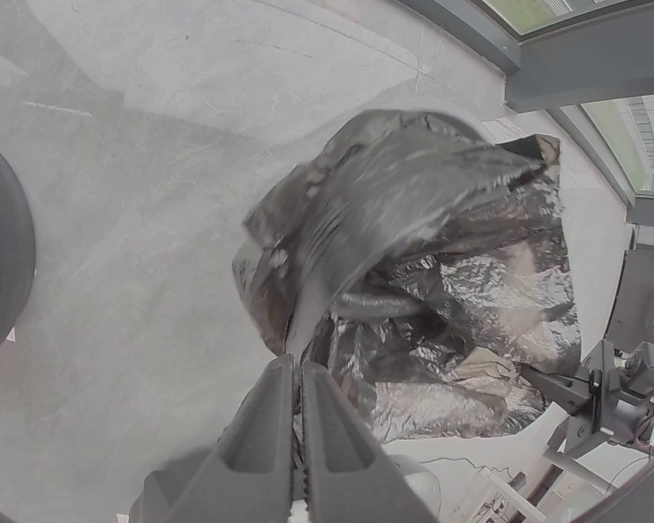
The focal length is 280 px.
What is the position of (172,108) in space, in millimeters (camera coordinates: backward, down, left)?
(-296, -192, 197)

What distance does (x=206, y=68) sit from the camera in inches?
11.75

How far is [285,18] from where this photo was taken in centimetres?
31.9

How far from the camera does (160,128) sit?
29.7 cm

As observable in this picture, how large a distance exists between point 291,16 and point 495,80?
48.1 centimetres

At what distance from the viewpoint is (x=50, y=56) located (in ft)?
0.66

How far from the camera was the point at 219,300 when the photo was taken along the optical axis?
387 mm

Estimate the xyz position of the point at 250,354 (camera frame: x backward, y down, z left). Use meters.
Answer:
(-0.428, 0.147, 0.115)

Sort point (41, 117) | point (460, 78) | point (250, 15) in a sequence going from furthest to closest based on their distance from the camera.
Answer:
point (460, 78)
point (250, 15)
point (41, 117)

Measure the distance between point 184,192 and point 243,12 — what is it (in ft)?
0.90

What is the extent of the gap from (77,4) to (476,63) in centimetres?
72.9

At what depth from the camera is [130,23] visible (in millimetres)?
236

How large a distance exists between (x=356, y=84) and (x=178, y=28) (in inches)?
10.91

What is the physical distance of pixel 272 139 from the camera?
14.24 inches

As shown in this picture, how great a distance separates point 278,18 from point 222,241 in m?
0.34

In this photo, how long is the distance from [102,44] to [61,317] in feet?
1.25

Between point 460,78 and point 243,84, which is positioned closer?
point 243,84

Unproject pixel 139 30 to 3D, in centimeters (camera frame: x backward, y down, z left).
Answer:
(-24.5, -29.6, 24.2)

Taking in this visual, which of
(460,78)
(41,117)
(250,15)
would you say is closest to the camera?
(41,117)

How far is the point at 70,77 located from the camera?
22.5 centimetres

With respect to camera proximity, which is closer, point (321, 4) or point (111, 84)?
point (111, 84)

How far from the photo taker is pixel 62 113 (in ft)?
0.77

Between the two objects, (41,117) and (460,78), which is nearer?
(41,117)
